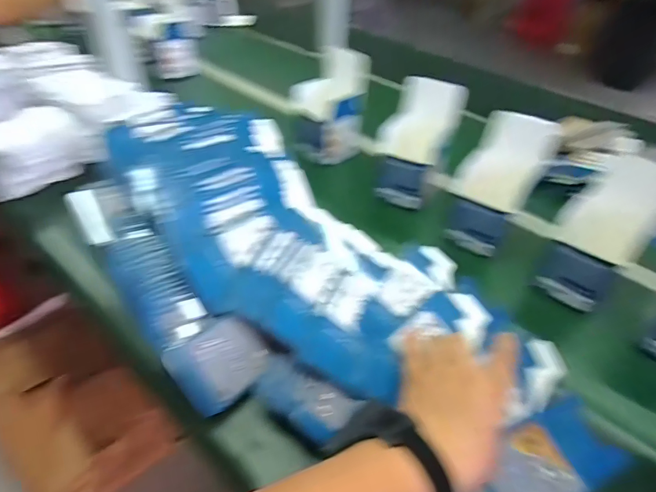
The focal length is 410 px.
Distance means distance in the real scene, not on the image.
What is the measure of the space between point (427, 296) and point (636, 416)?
279 millimetres

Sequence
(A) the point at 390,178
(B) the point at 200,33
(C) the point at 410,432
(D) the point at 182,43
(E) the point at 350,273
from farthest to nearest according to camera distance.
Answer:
1. (B) the point at 200,33
2. (D) the point at 182,43
3. (A) the point at 390,178
4. (E) the point at 350,273
5. (C) the point at 410,432

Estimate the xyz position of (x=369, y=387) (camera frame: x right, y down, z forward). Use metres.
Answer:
(0.040, 0.136, 0.392)

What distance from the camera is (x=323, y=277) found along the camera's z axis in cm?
46.8

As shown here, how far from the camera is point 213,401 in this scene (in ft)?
1.340

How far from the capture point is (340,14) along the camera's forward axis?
1.095 meters

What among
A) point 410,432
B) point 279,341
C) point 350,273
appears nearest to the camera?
point 410,432

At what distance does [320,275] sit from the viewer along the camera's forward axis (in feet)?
1.536

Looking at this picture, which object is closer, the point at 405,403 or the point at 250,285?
the point at 405,403

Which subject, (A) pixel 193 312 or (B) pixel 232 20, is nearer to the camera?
(A) pixel 193 312

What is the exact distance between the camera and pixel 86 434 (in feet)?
3.175

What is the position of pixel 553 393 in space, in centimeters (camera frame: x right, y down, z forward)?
(23.7, 15.5, 42.5)

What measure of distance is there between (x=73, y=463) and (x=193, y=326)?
784mm

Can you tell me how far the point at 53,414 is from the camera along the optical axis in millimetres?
940

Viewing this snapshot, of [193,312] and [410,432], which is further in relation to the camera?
[193,312]

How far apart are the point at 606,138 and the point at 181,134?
0.805m

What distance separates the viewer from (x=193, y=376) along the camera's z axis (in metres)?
0.420

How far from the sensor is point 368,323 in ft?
1.441

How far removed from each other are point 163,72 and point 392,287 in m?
0.831

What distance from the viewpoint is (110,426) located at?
0.999 metres

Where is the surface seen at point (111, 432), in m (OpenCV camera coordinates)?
(-0.529, 0.456, 0.996)

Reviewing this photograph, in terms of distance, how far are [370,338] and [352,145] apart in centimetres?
51.1

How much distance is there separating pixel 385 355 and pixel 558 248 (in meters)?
0.280
